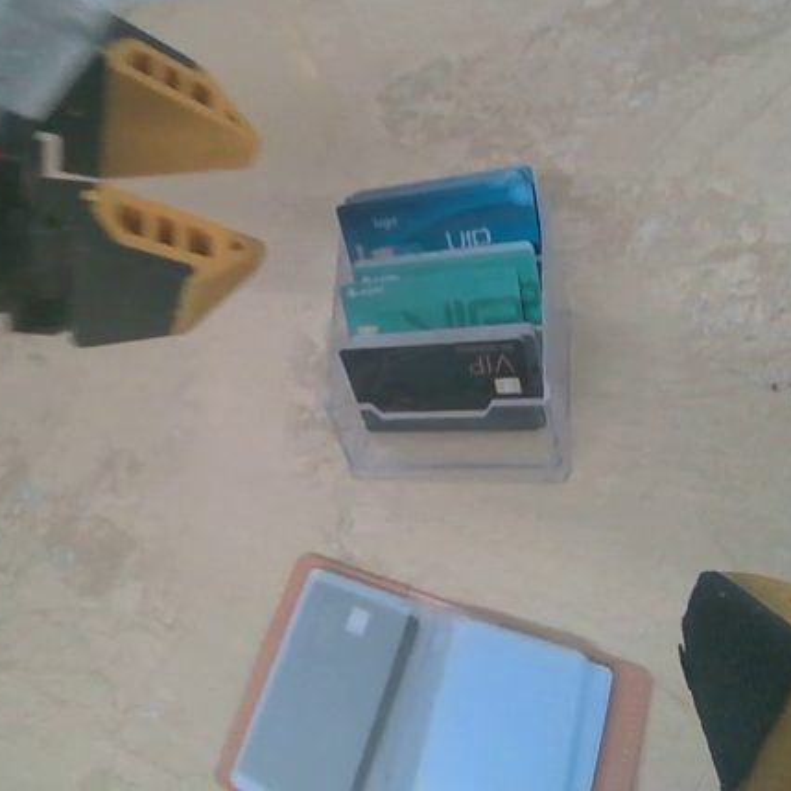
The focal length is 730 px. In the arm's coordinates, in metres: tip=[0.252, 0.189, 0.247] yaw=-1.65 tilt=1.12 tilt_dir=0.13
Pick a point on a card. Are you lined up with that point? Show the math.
Card: pixel (484, 209)
Spot straight below the gripper: (568, 766)
Gap right in the picture ≈ 0.010 m, ignoring height (the point only appears left of the landing spot because of the viewpoint)
Gap up in the picture ≈ 0.218 m
Picture right, in the arm's axes = (cos(yaw), sin(yaw)) = (cos(-1.65), sin(-1.65)) = (-0.079, -0.997)
Picture up, in the arm's axes = (-sin(yaw), cos(yaw)) = (0.997, -0.079)
Move = gap right · picture right + gap up · picture up = 0.010 · (-0.079, -0.997) + 0.218 · (0.997, -0.079) = (0.217, -0.027) m
Target = tip + move = (0.252, 0.189) + (0.217, -0.027) = (0.469, 0.162) m
Length of the move = √(0.217² + (-0.027)²) = 0.219 m
Lined up (within 0.02 m)? 0.219 ≥ 0.02, so no
